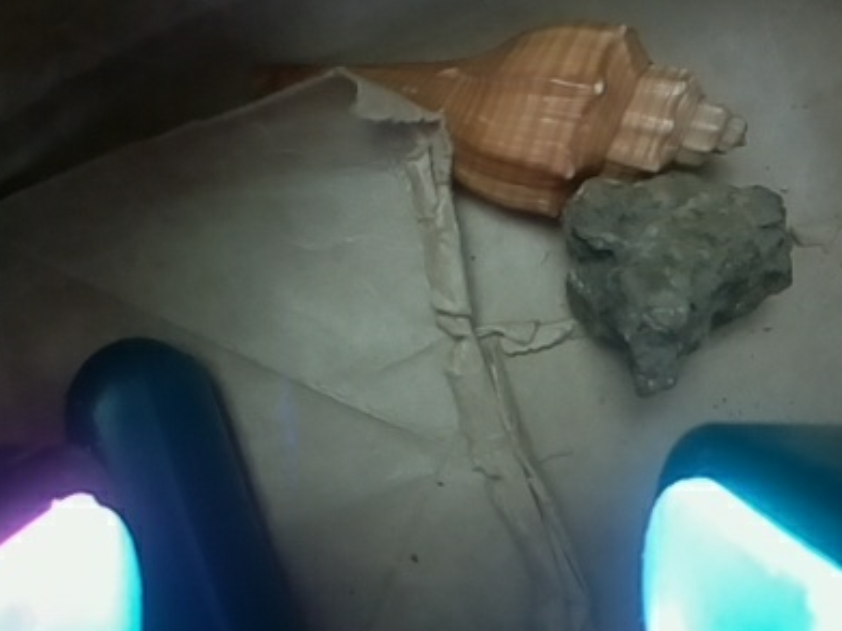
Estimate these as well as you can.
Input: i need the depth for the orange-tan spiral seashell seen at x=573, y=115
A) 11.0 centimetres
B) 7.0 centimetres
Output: A
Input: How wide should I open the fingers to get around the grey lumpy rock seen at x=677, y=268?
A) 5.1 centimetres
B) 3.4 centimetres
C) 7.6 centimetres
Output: B
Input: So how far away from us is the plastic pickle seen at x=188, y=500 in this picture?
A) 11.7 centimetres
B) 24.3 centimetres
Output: A
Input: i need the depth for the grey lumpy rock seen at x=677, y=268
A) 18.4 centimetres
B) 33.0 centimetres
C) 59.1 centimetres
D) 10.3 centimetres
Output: D
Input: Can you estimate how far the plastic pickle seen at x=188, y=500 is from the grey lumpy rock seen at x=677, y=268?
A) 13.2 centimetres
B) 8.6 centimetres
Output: B
